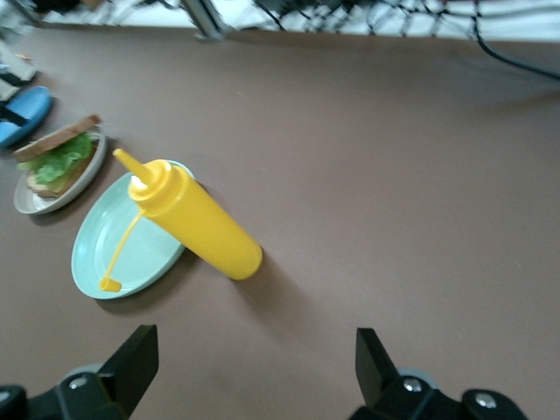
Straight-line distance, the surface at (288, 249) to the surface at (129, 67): 66 cm.
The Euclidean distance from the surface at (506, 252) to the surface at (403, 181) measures 11 cm.
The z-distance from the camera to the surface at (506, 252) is 26 cm.
